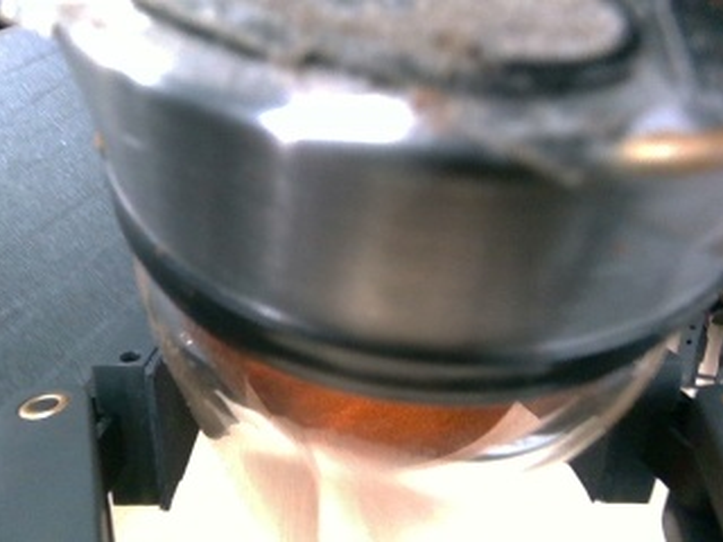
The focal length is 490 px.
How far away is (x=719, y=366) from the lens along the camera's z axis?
371 mm

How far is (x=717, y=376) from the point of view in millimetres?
366

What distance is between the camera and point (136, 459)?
0.070 m

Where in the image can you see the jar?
(369, 412)

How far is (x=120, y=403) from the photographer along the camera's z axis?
0.069m
